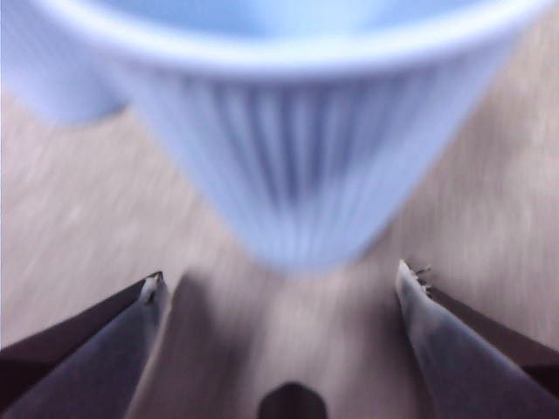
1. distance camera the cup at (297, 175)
2.7 inches
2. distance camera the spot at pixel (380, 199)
3.6 inches
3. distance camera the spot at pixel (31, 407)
2.8 inches
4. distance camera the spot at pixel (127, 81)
2.4 inches
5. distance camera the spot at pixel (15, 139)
6.9 inches
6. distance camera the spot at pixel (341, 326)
5.1 inches
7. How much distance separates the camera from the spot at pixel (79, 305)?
5.4 inches
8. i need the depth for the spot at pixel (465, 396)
3.8 inches
